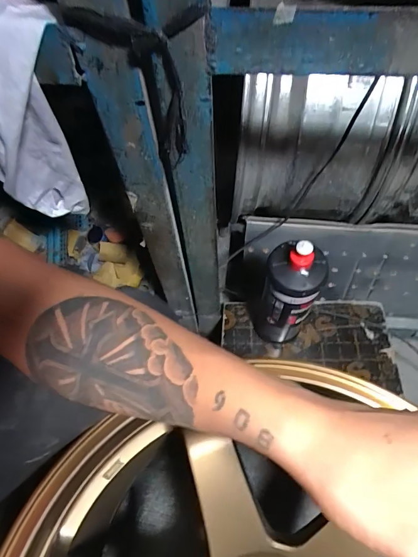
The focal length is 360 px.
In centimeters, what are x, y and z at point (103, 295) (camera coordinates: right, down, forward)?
(-7.9, 1.3, 26.9)

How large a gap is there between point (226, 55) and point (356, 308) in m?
0.559

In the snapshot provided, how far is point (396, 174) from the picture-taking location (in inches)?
21.43

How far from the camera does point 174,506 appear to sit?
54.7 centimetres

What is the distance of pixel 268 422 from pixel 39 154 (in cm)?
37.2

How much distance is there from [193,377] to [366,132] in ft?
1.671

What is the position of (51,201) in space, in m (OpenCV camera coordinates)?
(-0.214, -0.104, 0.485)

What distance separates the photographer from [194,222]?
440mm

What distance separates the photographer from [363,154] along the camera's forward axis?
56.5cm

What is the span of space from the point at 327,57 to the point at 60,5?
0.608 feet

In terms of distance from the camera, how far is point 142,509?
1.852 feet

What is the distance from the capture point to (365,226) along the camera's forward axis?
671 millimetres

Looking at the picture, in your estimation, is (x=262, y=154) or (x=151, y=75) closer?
(x=151, y=75)

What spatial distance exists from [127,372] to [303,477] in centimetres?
12.3

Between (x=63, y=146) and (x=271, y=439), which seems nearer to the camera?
(x=271, y=439)

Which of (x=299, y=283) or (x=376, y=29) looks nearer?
(x=376, y=29)

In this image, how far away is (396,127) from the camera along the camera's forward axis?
498 mm

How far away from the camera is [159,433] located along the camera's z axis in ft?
1.270

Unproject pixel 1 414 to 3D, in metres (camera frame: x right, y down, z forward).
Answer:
(-0.194, 0.127, 0.335)

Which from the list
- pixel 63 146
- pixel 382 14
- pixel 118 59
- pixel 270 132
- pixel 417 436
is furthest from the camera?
pixel 270 132

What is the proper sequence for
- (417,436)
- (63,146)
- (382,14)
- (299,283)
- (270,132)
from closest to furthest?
(417,436) → (382,14) → (63,146) → (299,283) → (270,132)

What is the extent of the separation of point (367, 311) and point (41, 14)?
2.161 feet

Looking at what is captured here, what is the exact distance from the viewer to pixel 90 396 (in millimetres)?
255
